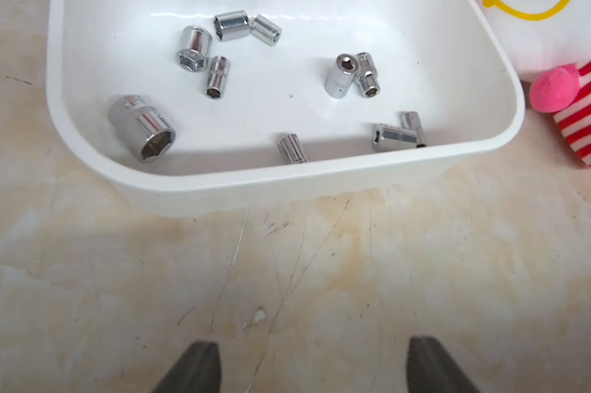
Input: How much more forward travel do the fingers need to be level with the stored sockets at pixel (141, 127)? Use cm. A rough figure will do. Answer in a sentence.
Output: Measured along the approach axis, the fingertips are short of the stored sockets at pixel (141, 127) by 12 cm.
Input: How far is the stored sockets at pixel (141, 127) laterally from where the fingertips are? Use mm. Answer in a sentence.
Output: With respect to the gripper tips, the lateral displacement of the stored sockets at pixel (141, 127) is 89 mm to the left.
